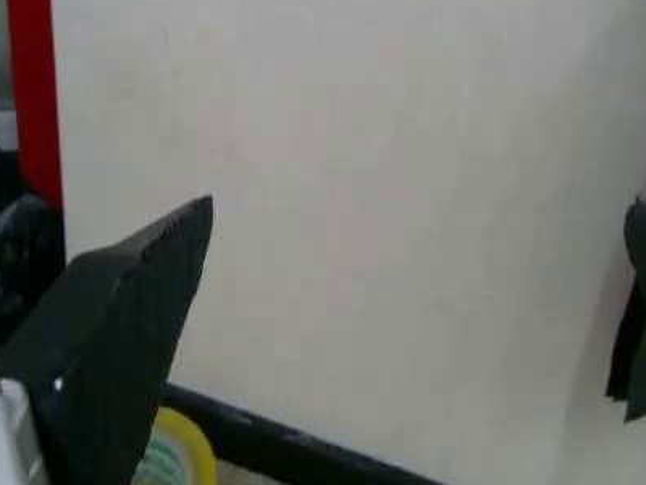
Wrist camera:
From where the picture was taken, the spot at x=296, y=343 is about 50.4cm away.
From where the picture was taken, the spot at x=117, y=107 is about 47.1cm away.
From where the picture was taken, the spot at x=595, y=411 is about 44.0cm away.
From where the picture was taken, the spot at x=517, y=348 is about 44.0cm away.
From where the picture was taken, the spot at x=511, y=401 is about 45.9cm away.
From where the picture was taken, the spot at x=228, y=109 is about 43.9cm away.
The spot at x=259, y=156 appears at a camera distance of 44.6cm.
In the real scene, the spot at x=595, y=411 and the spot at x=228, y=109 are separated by 37.0cm, point to point.
